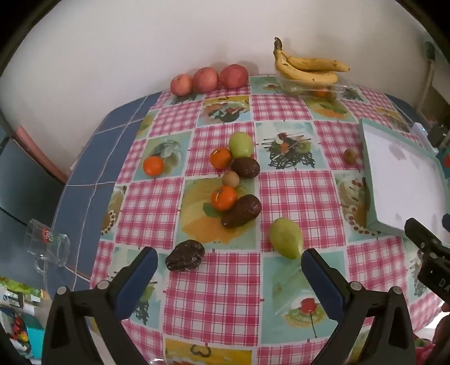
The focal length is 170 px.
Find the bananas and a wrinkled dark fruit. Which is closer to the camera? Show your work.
Bananas: pixel (306, 67), depth ≈ 29.8 cm
Wrinkled dark fruit: pixel (184, 255), depth ≈ 19.4 cm
Compare the depths: 19.4 < 29.8
Closer: wrinkled dark fruit
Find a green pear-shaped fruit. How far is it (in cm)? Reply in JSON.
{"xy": [285, 241], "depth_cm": 18.1}
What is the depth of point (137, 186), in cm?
29.7
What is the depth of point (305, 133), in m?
0.287
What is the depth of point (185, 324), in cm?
17.0
